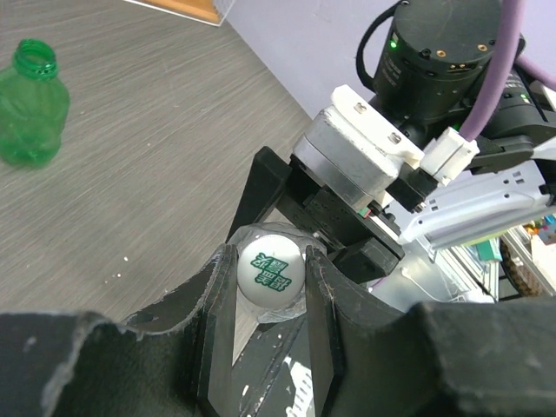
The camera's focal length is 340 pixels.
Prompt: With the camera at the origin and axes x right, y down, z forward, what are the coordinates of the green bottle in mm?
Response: (-216, -101, 296)

